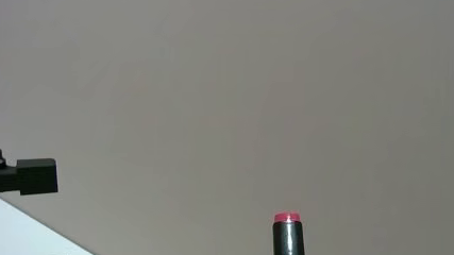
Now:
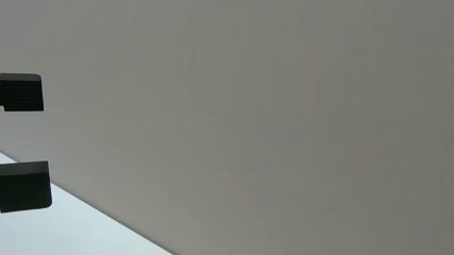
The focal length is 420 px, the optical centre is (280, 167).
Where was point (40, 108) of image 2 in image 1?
[55, 190]
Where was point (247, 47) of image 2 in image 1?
[249, 108]
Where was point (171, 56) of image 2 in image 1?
[175, 116]
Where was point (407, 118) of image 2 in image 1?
[407, 178]
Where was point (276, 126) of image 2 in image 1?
[280, 184]
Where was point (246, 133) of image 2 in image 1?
[250, 190]
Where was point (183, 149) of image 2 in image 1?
[188, 204]
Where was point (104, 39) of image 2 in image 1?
[110, 99]
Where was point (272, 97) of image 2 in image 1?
[275, 156]
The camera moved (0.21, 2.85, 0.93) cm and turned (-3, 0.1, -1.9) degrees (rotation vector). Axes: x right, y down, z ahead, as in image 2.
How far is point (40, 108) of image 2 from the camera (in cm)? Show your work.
In image 1: (55, 190)
Lens distortion: small
Corrected for the turn = (55, 190) rotated by (3, -0.1, 1.9) degrees = (54, 161)
Shift in y = 161 - 108 = 53 px
Pixels from centre = 161 - 167 = -6 px
Depth = (focal length * move down - pixels from centre * move ahead) / shift = (420 * 2.85 - (-6) * 0.93) / 53 = (1197 - (-5.58)) / 53 = 1202.58 / 53 = 22.7 cm
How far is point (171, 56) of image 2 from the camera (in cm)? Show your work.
In image 1: (175, 116)
Lens distortion: small
Corrected for the turn = (175, 116) rotated by (3, -0.1, 1.9) degrees = (176, 90)
Shift in y = 90 - 56 = 34 px
Pixels from centre = 90 - 167 = -77 px
Depth = (focal length * move down - pixels from centre * move ahead) / shift = (420 * 2.85 - (-77) * 0.93) / 34 = (1197 - (-71.61)) / 34 = 1268.61 / 34 = 37.3 cm
